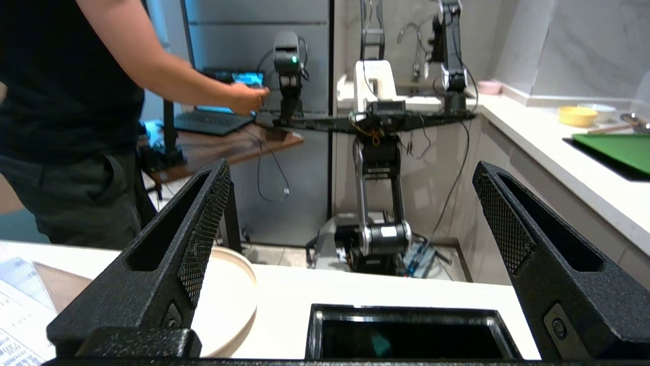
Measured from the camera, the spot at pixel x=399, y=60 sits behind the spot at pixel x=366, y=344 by 1.7 metres.
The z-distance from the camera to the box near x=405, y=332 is 0.2 metres.
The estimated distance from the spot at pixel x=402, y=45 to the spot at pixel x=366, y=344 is 1.9 metres.
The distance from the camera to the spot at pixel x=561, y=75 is 1.3 metres.
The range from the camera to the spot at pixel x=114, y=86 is 0.7 metres.
